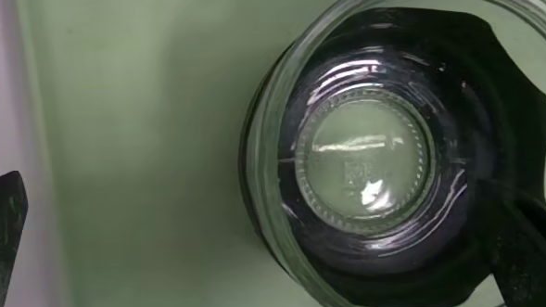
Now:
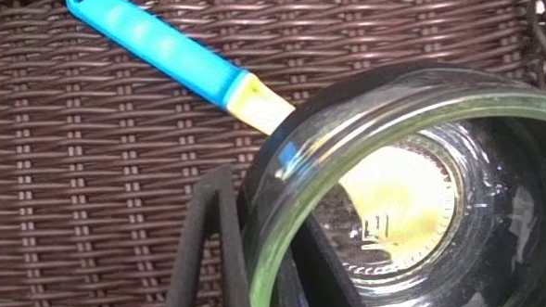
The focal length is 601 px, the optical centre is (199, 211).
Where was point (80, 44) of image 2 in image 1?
out of view
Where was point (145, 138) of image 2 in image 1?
out of view
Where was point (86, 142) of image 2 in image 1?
out of view
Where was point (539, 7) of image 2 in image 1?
out of view
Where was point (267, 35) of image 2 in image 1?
out of view
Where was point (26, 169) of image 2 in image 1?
out of view
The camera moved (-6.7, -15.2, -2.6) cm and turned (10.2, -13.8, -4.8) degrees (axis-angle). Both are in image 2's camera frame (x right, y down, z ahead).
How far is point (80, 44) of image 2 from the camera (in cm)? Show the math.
Match in image 1: out of view, so can't triangulate
Depth ≈ 22.4 cm
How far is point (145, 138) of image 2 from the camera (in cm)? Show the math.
Match in image 1: out of view, so can't triangulate
Depth ≈ 21.8 cm
